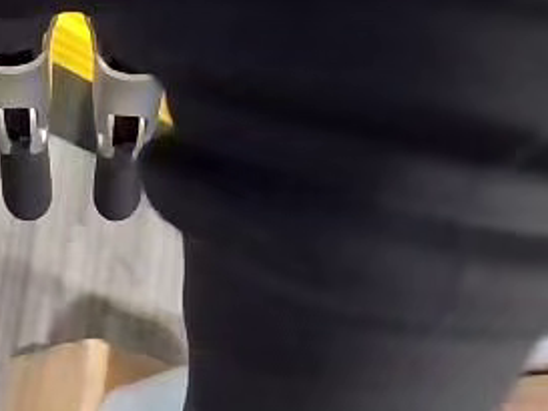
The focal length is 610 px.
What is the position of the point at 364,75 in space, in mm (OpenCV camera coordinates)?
(8, -12, 61)

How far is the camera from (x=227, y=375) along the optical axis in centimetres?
8.0

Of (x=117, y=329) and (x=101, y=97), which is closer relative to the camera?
(x=101, y=97)

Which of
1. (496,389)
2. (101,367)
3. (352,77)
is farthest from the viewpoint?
(101,367)

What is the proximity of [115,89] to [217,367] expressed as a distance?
0.309ft

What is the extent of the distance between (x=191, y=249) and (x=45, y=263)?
2.006 ft

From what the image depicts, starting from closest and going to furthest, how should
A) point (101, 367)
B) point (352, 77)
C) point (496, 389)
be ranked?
1. point (352, 77)
2. point (496, 389)
3. point (101, 367)

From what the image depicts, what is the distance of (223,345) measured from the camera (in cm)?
7.9

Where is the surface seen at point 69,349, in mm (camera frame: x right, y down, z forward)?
(-218, 154, 612)

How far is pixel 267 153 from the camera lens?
6.9 cm

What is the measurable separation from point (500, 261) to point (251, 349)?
0.098 feet

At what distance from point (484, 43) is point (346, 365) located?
37 mm

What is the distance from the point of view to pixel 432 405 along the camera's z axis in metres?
0.078

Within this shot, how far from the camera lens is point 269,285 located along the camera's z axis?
0.238 ft

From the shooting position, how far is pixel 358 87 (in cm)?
6.1

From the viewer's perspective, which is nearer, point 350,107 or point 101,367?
point 350,107

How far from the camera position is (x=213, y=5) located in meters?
0.065

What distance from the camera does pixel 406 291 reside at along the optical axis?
0.220 ft

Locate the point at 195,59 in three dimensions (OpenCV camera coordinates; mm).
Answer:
(-9, -16, 69)

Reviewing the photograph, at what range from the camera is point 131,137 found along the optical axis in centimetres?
16.6

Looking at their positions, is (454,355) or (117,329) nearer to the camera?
(454,355)
